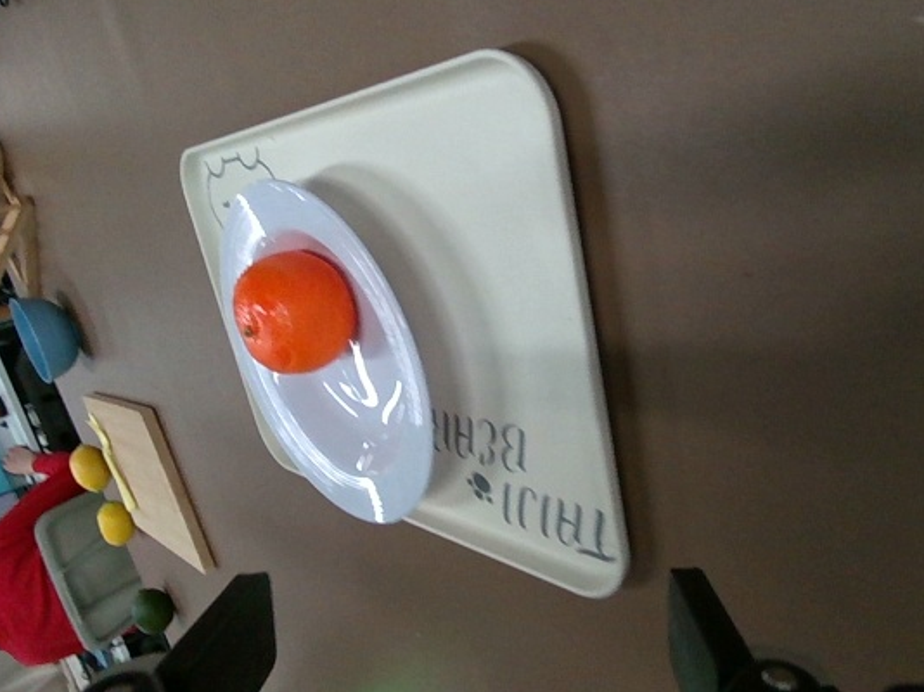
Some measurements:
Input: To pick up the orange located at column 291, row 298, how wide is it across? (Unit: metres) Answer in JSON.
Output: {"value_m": 0.068}
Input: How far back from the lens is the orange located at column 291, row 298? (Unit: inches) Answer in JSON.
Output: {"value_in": 14.8}
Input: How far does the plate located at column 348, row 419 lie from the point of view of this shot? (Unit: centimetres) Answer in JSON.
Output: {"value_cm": 48.1}
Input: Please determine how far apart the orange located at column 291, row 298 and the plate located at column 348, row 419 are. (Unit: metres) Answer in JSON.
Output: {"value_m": 0.133}
